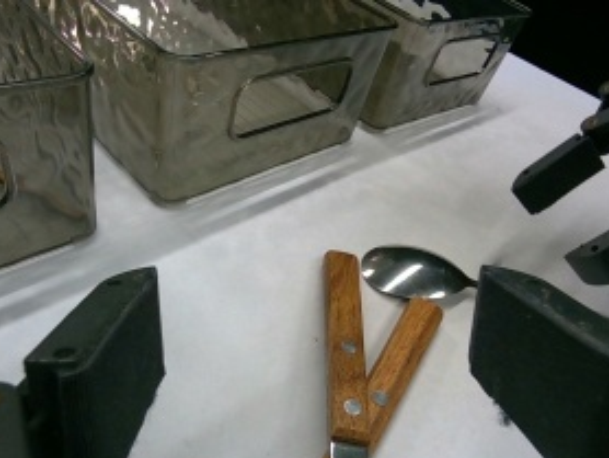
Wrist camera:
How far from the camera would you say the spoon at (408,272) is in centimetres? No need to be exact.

Around 23 cm

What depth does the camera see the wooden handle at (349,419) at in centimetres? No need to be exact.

Around 15 cm

